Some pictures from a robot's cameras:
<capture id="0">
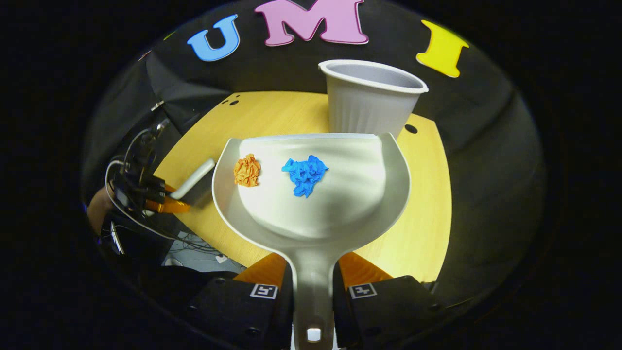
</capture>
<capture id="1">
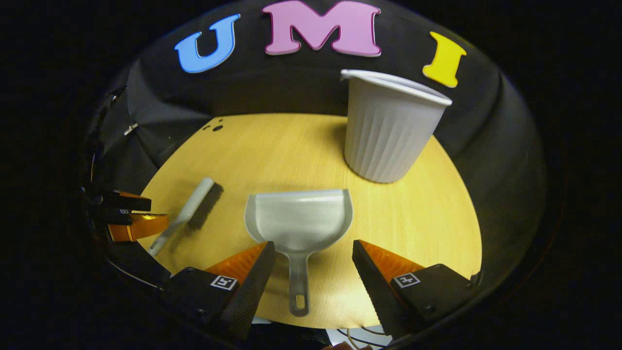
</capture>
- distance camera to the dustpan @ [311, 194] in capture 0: 16.5 centimetres
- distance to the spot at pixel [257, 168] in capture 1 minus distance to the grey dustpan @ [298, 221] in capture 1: 12.0 centimetres
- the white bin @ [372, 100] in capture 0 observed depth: 20.6 centimetres
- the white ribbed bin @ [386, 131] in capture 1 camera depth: 24.2 centimetres
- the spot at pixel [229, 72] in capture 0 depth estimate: 43.6 centimetres
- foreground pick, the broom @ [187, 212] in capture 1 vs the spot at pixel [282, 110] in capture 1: the broom @ [187, 212] in capture 1
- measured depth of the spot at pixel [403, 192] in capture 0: 12.7 centimetres
